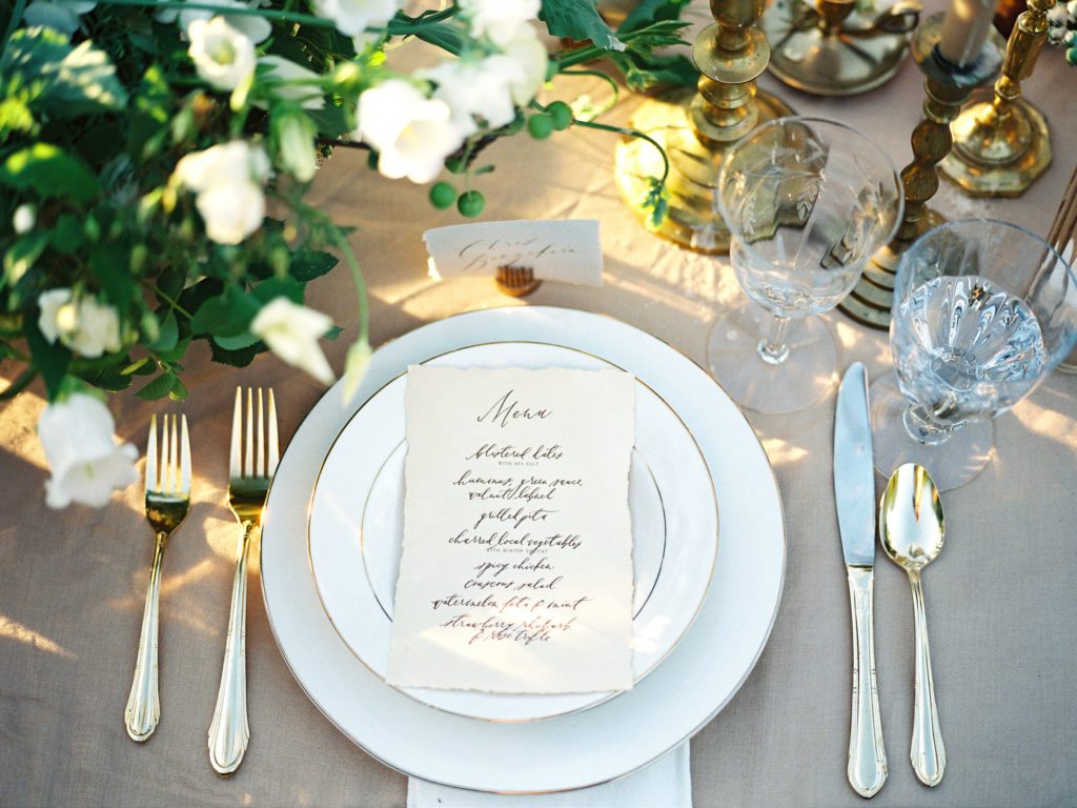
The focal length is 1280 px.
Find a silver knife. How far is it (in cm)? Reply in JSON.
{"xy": [859, 576], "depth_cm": 72.3}
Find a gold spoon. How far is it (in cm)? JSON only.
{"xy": [913, 553], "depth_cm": 72.9}
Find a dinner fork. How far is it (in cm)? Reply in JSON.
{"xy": [251, 521], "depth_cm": 74.3}
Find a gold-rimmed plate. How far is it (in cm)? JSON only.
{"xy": [379, 532], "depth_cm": 70.8}
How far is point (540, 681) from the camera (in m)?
0.665
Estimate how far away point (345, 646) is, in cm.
68.9
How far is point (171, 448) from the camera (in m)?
0.757
